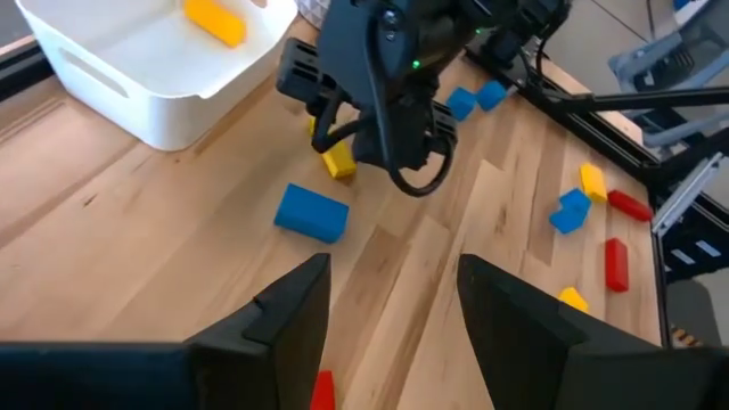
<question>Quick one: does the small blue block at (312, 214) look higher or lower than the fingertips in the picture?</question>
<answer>higher</answer>
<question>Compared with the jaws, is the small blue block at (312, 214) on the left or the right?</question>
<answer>left</answer>
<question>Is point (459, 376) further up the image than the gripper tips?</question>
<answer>no</answer>
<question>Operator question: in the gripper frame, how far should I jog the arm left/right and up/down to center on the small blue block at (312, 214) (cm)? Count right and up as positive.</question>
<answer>-5.9, -6.3</answer>
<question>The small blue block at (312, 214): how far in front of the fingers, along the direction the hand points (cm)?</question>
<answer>21.3</answer>
